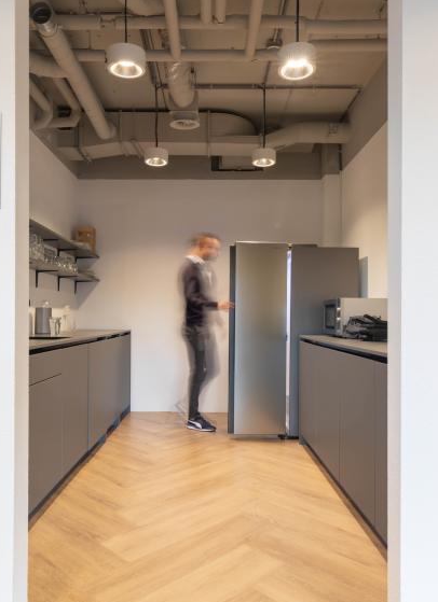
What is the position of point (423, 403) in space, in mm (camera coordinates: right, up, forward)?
(563, -281, 1305)

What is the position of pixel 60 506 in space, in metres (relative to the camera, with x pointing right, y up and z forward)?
(-0.83, -1.08, 2.43)

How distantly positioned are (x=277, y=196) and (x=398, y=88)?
375 centimetres

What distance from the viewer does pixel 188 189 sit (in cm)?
497

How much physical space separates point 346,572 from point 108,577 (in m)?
0.92

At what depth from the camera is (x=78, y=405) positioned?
284 cm

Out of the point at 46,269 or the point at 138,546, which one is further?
the point at 46,269

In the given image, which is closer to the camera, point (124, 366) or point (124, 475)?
point (124, 475)

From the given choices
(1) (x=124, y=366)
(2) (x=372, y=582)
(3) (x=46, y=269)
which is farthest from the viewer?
(1) (x=124, y=366)

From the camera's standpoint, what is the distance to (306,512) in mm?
2413

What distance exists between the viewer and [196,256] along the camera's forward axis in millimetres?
4057

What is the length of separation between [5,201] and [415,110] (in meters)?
1.18

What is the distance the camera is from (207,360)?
13.7ft

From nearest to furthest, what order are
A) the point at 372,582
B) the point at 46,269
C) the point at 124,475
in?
1. the point at 372,582
2. the point at 124,475
3. the point at 46,269

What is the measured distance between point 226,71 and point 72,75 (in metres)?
1.31

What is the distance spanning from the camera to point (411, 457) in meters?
1.31

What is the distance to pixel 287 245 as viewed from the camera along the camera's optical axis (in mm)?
3875

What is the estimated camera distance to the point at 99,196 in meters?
4.94

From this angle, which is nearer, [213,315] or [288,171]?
[213,315]

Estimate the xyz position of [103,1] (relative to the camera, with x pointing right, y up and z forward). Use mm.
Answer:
(-748, 1935, 2862)

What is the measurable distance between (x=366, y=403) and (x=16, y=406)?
1.52 metres

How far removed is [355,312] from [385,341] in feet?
2.07

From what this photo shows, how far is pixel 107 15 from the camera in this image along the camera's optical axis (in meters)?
2.87
